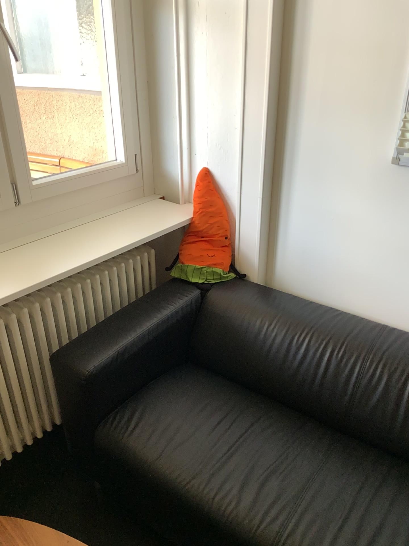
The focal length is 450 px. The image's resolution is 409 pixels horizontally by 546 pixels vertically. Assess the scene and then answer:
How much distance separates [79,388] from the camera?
1655mm

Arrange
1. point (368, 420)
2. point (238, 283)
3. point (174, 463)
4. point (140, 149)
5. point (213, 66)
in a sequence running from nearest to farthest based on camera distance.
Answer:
point (174, 463)
point (368, 420)
point (213, 66)
point (238, 283)
point (140, 149)

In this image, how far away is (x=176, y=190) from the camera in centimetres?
212

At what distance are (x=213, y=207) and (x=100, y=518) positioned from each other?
1.30 meters

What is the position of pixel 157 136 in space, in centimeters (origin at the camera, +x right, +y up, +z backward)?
(-22, 62, -215)

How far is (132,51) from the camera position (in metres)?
2.00

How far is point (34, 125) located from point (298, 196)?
185cm

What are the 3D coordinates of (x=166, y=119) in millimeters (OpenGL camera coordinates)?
(-169, 663, -2031)

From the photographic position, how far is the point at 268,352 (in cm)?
173

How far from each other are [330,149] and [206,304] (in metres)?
0.78

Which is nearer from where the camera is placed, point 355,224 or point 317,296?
point 355,224

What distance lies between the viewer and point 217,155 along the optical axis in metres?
1.95

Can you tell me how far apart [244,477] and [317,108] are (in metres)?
1.26

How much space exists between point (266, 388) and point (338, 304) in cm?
45

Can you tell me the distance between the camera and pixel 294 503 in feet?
4.19

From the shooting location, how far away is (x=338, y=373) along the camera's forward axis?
158cm

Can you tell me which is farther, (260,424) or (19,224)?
(19,224)

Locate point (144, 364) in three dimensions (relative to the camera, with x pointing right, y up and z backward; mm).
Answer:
(-230, -382, -1767)

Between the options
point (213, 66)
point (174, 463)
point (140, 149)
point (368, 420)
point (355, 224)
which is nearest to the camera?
point (174, 463)

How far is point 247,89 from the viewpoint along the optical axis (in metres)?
1.69

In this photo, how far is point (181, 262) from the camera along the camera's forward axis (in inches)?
78.3

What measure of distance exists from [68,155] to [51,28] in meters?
0.67
